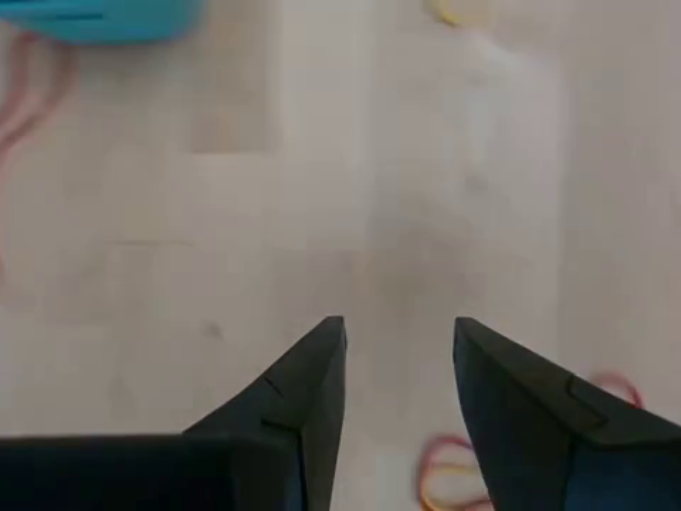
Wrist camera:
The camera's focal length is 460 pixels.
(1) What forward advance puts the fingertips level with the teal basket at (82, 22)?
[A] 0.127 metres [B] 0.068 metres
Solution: [A] 0.127 metres
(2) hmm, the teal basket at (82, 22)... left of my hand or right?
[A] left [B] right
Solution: [A] left
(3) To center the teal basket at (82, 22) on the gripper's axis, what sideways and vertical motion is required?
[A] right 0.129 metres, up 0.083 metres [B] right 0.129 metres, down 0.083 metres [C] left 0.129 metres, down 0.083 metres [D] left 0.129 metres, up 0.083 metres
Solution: [D] left 0.129 metres, up 0.083 metres
